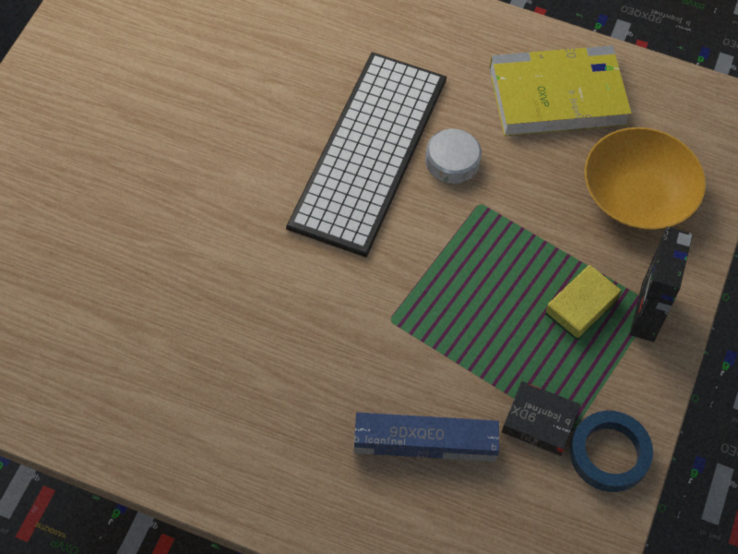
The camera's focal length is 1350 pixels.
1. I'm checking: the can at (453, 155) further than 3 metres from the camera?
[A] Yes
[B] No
[B] No
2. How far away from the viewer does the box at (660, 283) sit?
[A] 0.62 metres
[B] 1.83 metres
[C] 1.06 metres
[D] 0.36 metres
[B] 1.83 metres
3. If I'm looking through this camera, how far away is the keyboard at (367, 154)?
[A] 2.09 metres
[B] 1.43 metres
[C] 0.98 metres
[A] 2.09 metres
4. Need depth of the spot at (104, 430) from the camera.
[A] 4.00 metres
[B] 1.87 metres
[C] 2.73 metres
[B] 1.87 metres
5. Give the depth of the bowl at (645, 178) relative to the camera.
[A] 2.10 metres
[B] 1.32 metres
[A] 2.10 metres
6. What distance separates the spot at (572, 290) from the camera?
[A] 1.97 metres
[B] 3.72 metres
[A] 1.97 metres
